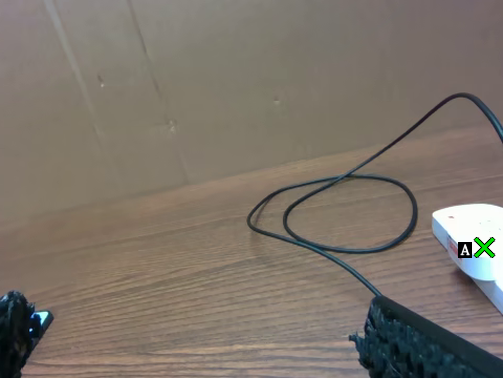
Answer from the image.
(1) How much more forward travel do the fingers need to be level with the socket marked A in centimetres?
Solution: 14.2 cm
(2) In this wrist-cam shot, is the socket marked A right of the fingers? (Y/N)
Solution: Y
